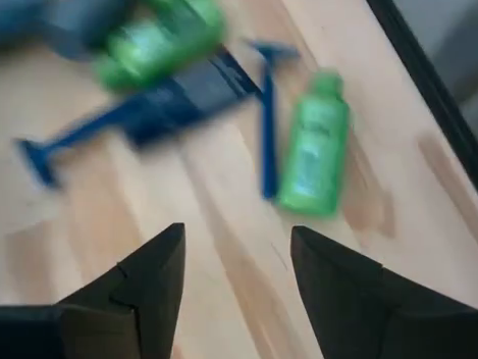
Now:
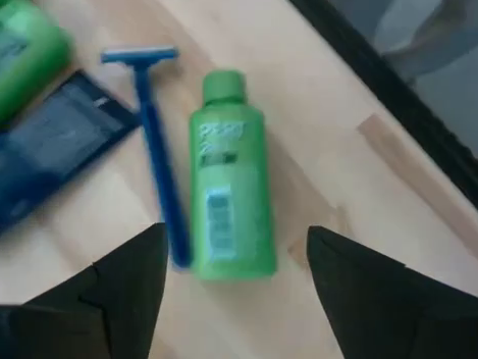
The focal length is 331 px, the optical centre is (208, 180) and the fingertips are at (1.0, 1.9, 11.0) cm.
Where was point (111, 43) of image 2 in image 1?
[250, 34]
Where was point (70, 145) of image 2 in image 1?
[214, 97]
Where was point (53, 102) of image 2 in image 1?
[207, 65]
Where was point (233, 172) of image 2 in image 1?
[324, 141]
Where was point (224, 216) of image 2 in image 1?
[309, 167]
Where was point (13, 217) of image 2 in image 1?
[170, 129]
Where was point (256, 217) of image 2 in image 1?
[332, 174]
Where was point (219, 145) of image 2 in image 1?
[318, 120]
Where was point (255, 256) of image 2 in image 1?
[322, 199]
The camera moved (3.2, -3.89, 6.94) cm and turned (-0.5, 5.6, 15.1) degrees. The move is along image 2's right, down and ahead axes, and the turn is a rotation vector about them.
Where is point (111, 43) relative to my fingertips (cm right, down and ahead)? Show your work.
In image 1: (250, 34)
Lens distortion: small
With the camera's turn undone = (250, 34) rotated by (0.5, -5.6, -15.1) degrees = (178, 29)
Parallax in x = 178 - 111 = 67 px
Pixels from centre = 178 - 208 = -30 px
Depth = (focal length · move right - pixels from centre · move ahead) / parallax = (331 · 3.2 - (-30) · 6.94) / 67 = (1059.2 - (-208.2)) / 67 = 1267.4 / 67 = 18.9 cm
Right of the camera = (x - centre x) · depth / focal length = (111 - 208) · 18.9 / 331 = -5.5 cm
Down from the camera = (y - centre y) · depth / focal length = (43 - 180) · 18.9 / 331 = -7.8 cm
From the fingertips = (right, down, depth) - fingertips = (-5.5, -7.8, 18.9) - (1.0, 1.9, 11.0) = (-6.5, -9.7, 7.9) cm
Is that point where the fingertips would close? no
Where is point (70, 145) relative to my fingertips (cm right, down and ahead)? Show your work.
In image 1: (214, 97)
Lens distortion: small
With the camera's turn undone = (214, 97) rotated by (0.5, -5.6, -15.1) degrees = (159, 99)
Parallax in x = 159 - 70 = 89 px
Pixels from centre = 159 - 208 = -49 px
Depth = (focal length · move right - pixels from centre · move ahead) / parallax = (331 · 3.2 - (-49) · 6.94) / 89 = (1059.2 - (-340.06)) / 89 = 1399.26 / 89 = 15.7 cm
Right of the camera = (x - centre x) · depth / focal length = (70 - 208) · 15.7 / 331 = -6.5 cm
Down from the camera = (y - centre y) · depth / focal length = (145 - 180) · 15.7 / 331 = -1.7 cm
From the fingertips = (right, down, depth) - fingertips = (-6.5, -1.7, 15.7) - (1.0, 1.9, 11.0) = (-7.5, -3.6, 4.7) cm
Is that point where the fingertips would close? no
